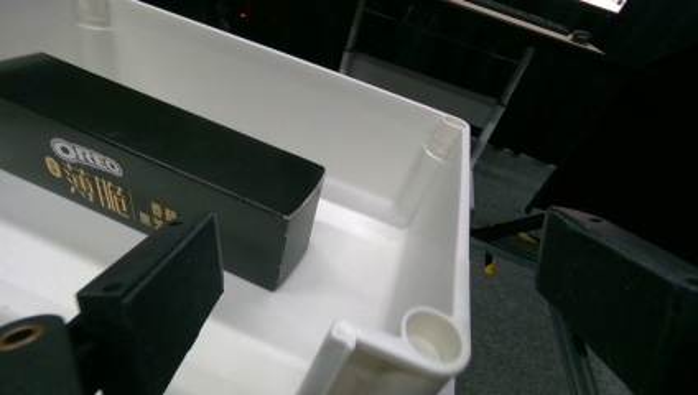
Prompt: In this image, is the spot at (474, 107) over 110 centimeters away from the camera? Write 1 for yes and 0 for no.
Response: 1

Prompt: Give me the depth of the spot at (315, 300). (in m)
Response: 0.192 meters

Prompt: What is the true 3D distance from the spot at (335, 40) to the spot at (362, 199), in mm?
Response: 1899 millimeters

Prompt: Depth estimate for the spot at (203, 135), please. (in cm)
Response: 18.5 centimeters

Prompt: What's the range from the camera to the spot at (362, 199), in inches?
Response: 10.9 inches

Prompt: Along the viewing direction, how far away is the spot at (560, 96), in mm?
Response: 2094 millimeters

